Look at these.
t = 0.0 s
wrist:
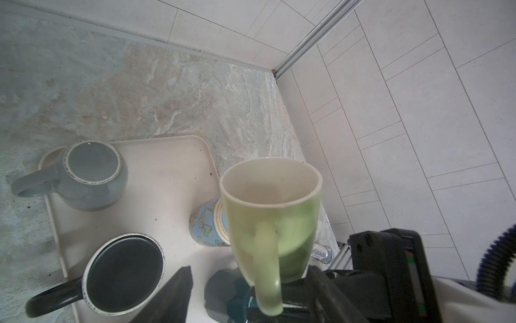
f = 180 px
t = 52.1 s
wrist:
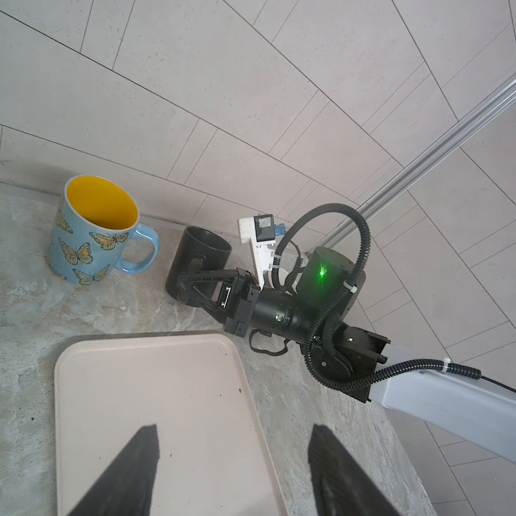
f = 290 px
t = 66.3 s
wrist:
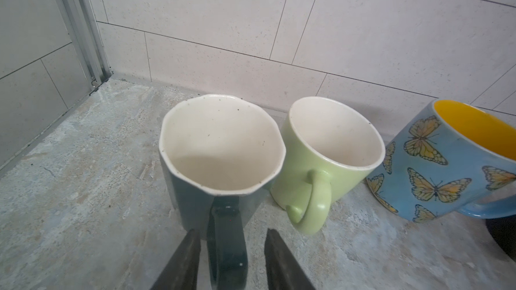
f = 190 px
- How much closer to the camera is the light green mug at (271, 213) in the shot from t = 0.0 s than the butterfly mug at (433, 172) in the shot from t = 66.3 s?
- 7.8 cm
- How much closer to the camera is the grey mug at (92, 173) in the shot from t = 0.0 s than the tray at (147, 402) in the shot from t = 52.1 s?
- 15.7 cm
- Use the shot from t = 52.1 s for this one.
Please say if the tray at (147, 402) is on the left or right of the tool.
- left
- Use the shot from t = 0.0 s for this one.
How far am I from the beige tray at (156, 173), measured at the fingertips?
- 31.3 cm
